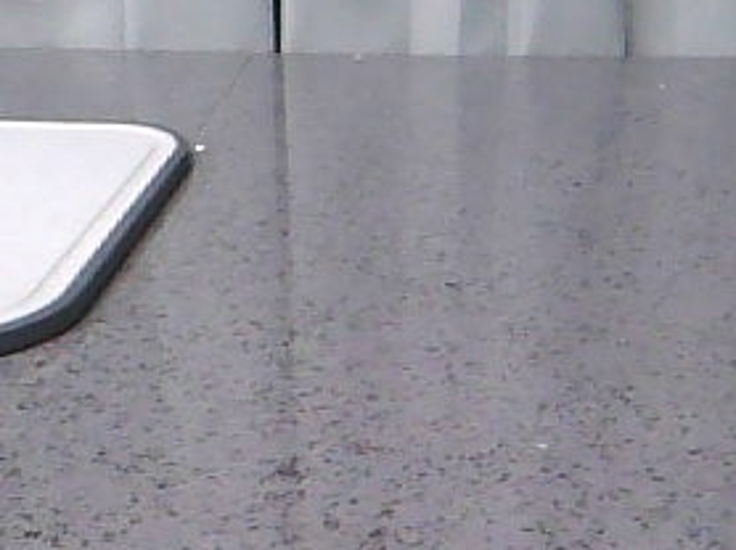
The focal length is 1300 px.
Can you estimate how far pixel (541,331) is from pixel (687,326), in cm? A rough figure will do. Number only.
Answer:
5
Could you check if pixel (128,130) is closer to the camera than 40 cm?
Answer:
No.
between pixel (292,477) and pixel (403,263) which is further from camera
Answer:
pixel (403,263)
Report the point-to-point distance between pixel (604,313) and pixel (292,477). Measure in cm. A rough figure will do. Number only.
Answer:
14
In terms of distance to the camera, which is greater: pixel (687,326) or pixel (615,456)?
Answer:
pixel (687,326)
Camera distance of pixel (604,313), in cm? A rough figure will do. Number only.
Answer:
42
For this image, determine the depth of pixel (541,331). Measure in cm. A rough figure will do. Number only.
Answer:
40
